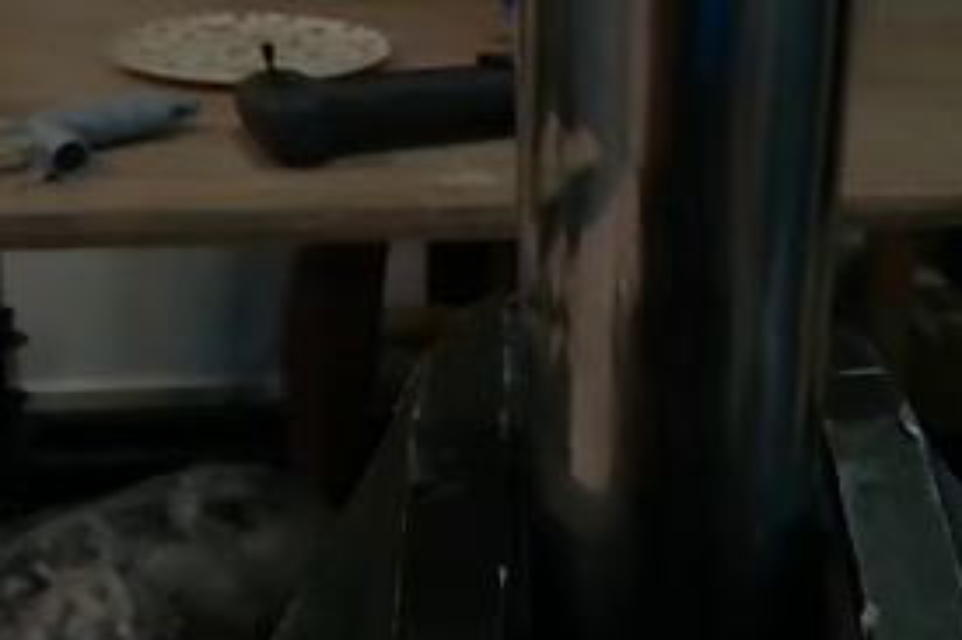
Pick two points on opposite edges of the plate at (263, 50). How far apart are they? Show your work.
Physical span ≈ 16.3 cm
Edge pixels: (113, 50), (390, 50)
Apparent span = 390 − 113 = 277 px
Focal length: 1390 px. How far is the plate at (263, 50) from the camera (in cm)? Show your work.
Depth = focal length × physical span ÷ apparent span = 1390 × 16.3 ÷ 277 = 81.8 cm
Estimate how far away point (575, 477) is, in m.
0.073
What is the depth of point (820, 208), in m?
0.070
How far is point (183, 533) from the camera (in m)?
1.203
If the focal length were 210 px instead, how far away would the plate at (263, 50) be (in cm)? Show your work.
Depth = focal length × physical span ÷ apparent span = 210 × 16.3 ÷ 277 = 12.4 cm
